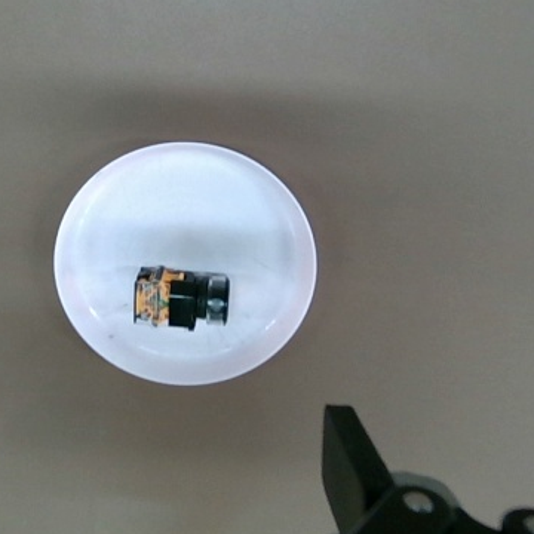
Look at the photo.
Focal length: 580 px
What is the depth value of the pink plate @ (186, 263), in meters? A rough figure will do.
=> 0.42 m
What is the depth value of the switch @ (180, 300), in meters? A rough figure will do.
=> 0.40 m
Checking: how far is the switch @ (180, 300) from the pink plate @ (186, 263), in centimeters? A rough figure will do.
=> 3 cm
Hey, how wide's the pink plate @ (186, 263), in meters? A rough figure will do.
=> 0.18 m
